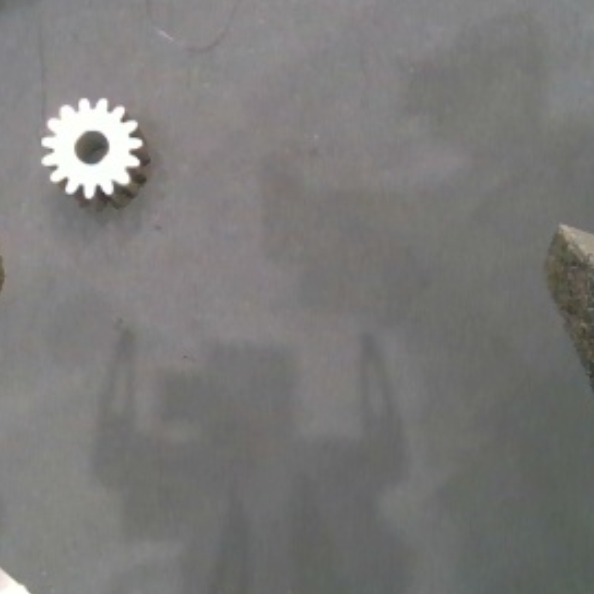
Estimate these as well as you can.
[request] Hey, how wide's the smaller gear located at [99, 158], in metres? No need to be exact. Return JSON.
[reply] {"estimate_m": 0.04}
